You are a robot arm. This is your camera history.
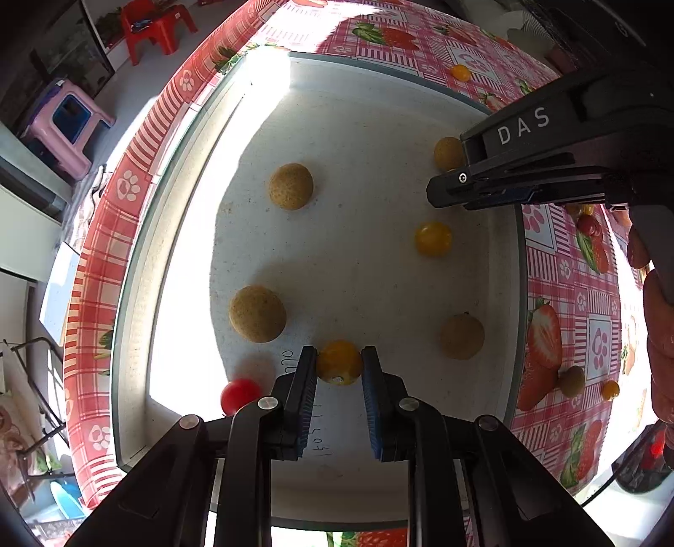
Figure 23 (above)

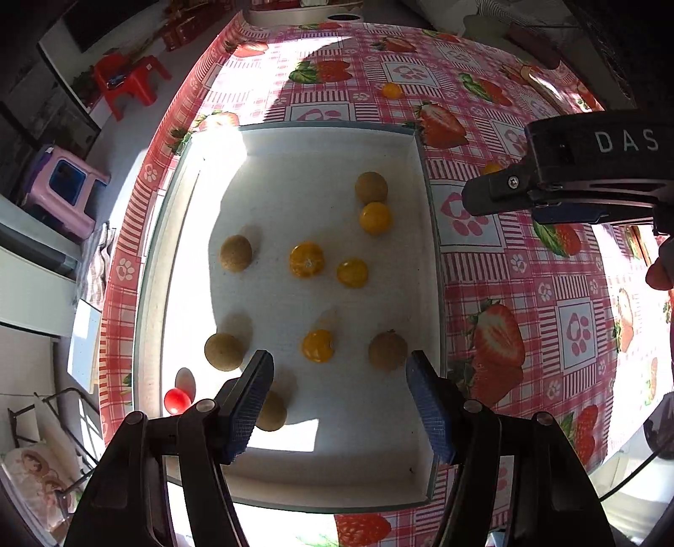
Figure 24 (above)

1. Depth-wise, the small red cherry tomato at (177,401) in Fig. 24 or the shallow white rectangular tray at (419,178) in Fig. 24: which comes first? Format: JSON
{"result": "small red cherry tomato"}
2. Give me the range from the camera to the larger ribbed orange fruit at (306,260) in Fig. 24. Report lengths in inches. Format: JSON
{"result_in": 6.8}
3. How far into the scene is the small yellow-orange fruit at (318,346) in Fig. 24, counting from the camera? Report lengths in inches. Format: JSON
{"result_in": 6.2}
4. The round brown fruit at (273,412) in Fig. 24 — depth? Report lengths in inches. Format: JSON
{"result_in": 5.7}
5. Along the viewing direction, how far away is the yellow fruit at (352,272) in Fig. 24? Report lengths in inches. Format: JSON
{"result_in": 6.7}
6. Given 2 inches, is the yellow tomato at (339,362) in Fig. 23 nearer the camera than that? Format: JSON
{"result": false}
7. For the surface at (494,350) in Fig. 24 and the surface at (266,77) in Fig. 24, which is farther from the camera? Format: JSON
{"result": "surface at (266,77) in Fig. 24"}
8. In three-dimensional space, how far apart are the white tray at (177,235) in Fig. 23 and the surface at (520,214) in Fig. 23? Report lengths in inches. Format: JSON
{"result_in": 8.5}
